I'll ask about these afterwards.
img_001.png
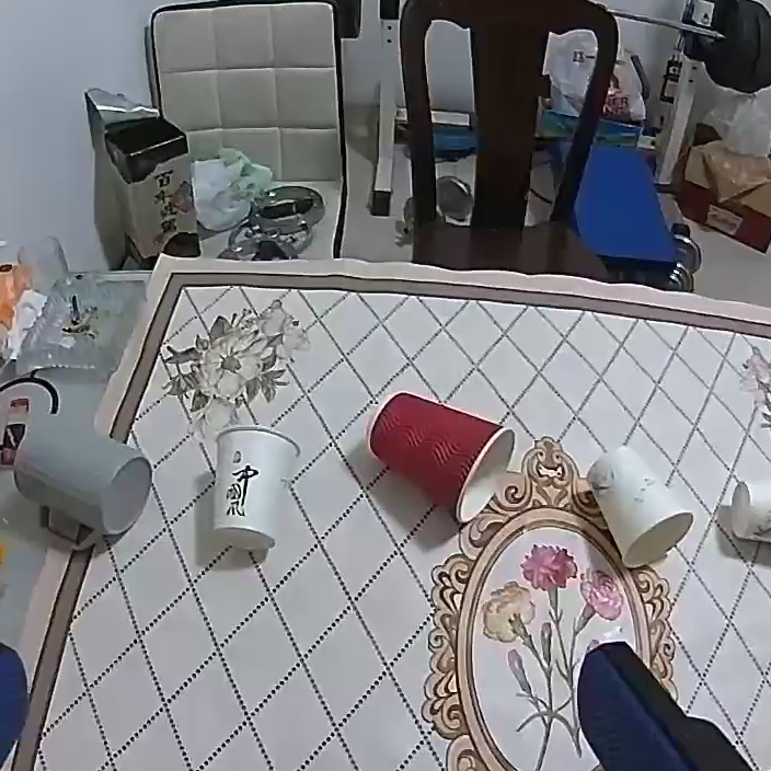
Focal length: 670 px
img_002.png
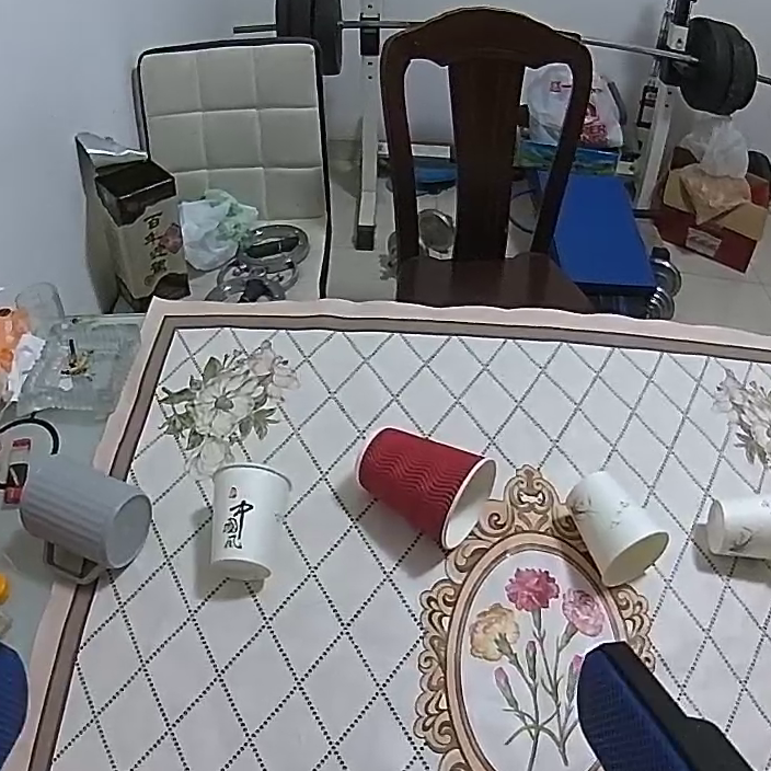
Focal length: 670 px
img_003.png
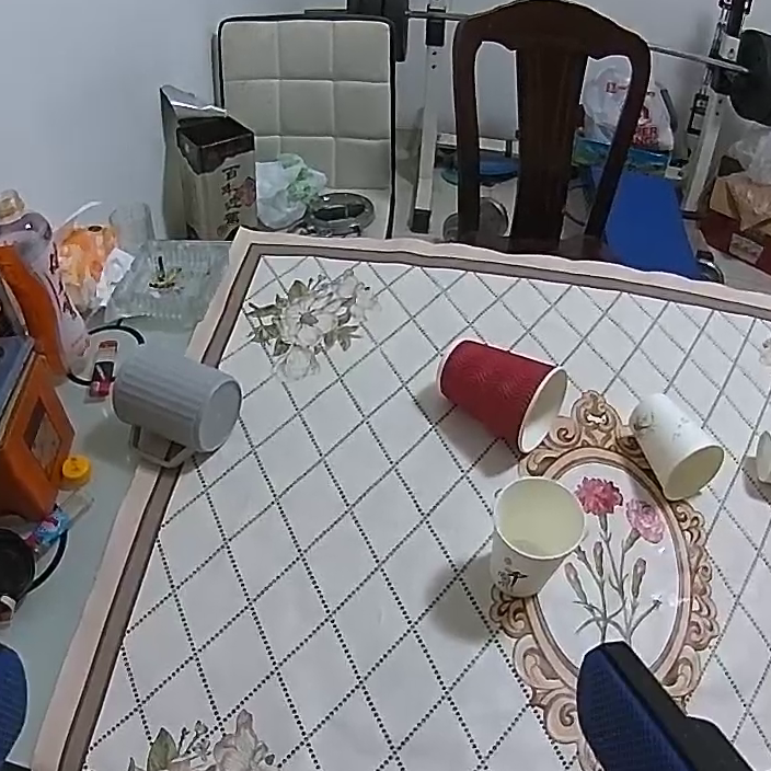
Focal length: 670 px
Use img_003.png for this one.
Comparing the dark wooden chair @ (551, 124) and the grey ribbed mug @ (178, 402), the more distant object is the dark wooden chair.
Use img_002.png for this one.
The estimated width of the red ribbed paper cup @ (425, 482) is 8 cm.
